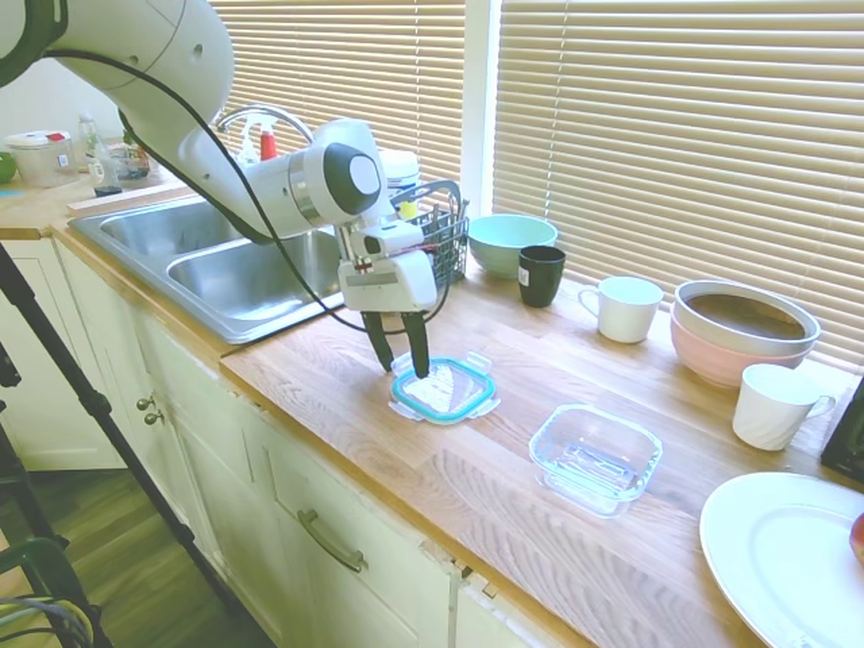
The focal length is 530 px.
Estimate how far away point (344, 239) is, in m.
0.699
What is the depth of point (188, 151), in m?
0.505
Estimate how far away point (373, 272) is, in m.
0.724
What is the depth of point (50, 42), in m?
0.291
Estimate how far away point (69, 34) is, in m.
0.345
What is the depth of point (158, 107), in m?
0.414
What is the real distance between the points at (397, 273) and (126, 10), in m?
0.379
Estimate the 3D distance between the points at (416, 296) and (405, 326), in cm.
6.6
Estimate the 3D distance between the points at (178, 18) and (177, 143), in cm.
11.8
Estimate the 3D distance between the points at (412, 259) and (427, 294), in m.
0.048
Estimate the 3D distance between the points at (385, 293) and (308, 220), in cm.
14.7
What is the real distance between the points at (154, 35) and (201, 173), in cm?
18.7
